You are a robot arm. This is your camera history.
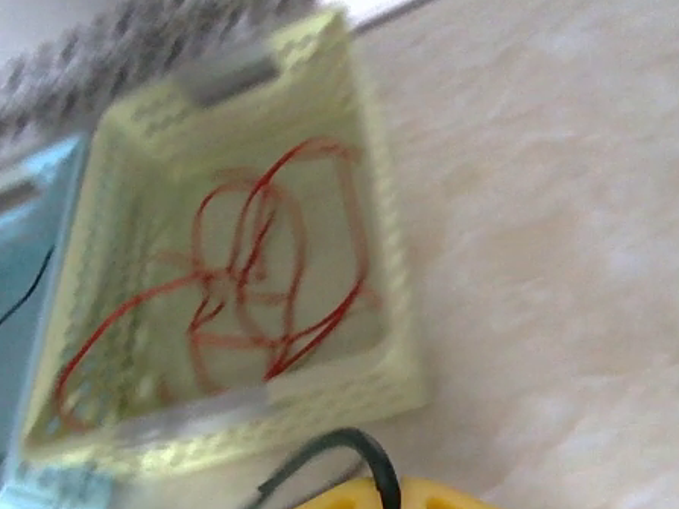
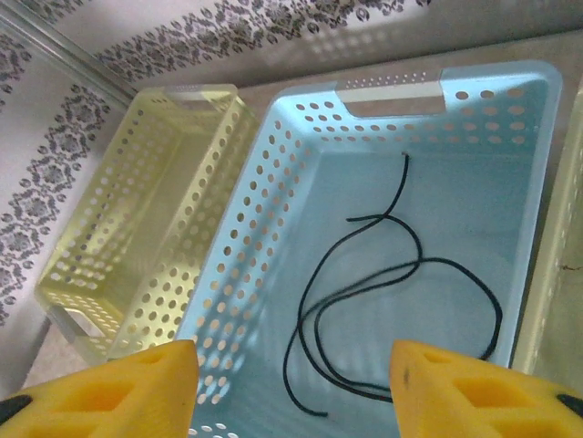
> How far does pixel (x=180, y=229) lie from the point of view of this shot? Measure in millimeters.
339 mm
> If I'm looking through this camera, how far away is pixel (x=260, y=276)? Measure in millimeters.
326 mm
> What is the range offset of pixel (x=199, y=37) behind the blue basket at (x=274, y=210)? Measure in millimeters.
137 mm
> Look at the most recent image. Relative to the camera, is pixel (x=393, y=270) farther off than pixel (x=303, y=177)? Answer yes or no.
no
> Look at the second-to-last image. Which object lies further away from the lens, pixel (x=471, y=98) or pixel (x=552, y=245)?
pixel (x=471, y=98)
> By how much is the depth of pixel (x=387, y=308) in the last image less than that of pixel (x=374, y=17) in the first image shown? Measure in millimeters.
299 mm
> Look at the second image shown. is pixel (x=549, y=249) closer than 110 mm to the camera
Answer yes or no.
no
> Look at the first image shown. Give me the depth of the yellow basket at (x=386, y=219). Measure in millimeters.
297 mm
